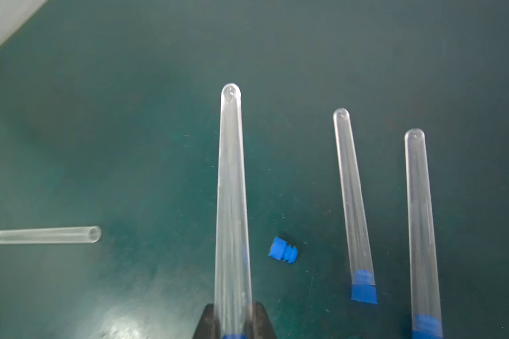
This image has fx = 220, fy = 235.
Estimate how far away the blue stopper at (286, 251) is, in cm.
17.3
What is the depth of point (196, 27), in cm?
33.2
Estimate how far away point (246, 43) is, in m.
0.295
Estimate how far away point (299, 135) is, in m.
0.226
